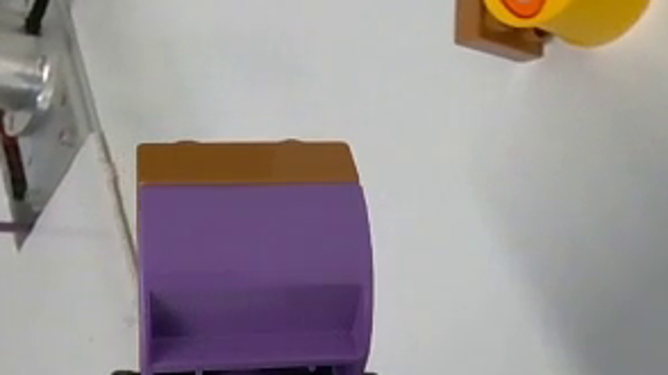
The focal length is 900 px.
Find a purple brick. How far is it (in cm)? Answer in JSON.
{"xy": [253, 271], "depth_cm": 11.6}
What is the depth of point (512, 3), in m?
0.25
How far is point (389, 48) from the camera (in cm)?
33.7
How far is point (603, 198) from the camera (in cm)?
26.1
